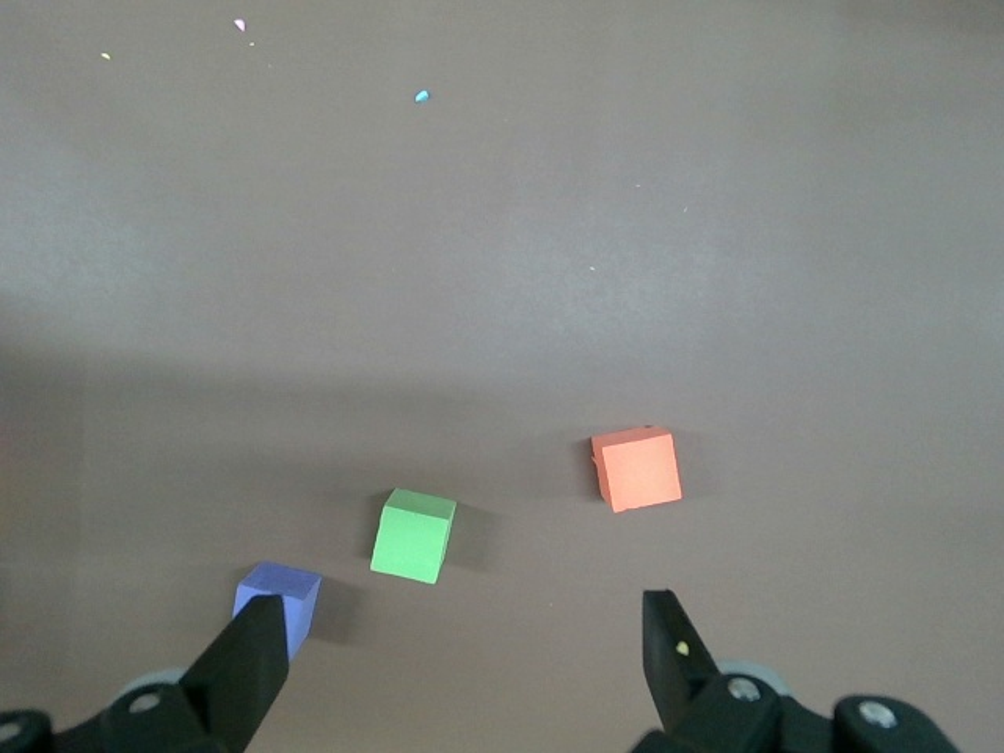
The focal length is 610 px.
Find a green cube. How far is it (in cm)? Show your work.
Location: (416, 521)
Endpoints: (404, 576), (422, 495)
Size in the image = √((422 − 404)² + (576 − 495)²) = 83 px
Real size ≈ 7.3 cm
Distance from the camera = focal length × real size ÷ size in the image = 610 × 7.3 ÷ 83 = 53.7 cm
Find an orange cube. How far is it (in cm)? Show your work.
Location: (636, 458)
Endpoints: (598, 475), (675, 461)
Size in the image = √((675 − 598)² + (475 − 461)²) = 78 px
Real size ≈ 6.7 cm
Distance from the camera = focal length × real size ÷ size in the image = 610 × 6.7 ÷ 78 = 52.4 cm
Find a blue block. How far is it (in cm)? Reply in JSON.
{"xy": [298, 587], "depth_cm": 55.2}
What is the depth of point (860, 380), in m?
0.575
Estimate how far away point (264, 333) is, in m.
0.568
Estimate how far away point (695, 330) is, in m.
0.571
